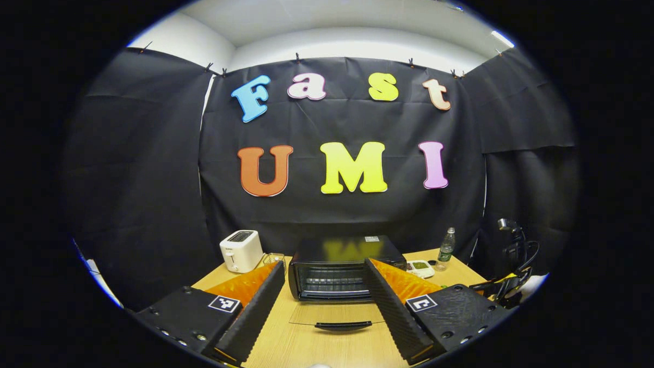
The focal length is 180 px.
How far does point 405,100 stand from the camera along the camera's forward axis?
82.7 centimetres

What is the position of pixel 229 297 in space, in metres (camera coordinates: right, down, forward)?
(-0.057, 0.075, 0.069)

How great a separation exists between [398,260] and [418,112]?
33.87 inches

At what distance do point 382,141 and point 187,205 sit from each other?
1087mm

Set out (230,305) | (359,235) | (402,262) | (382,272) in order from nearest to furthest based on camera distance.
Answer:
(230,305) → (382,272) → (402,262) → (359,235)

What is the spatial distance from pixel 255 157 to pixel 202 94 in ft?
2.10

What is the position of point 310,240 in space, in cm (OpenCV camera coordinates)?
(-5.7, 21.8, 56.4)

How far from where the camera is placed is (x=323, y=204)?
2.638ft

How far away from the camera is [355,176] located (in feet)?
2.68

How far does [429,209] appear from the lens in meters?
0.79

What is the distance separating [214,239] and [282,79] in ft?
3.76

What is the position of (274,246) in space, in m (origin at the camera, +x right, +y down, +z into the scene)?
(-0.264, 0.358, 0.794)

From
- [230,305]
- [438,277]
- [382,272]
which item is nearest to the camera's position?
[230,305]

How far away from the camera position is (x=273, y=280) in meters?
0.11

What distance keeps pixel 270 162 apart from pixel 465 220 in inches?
44.72

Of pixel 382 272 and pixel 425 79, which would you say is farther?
pixel 425 79

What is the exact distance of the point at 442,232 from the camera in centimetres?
78.4

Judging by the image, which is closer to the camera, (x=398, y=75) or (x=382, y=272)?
(x=382, y=272)

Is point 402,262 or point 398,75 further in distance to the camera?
point 398,75

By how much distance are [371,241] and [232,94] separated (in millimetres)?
1164

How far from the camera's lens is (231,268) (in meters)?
0.52

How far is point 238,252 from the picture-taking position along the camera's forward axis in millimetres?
527

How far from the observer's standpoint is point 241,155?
0.82m
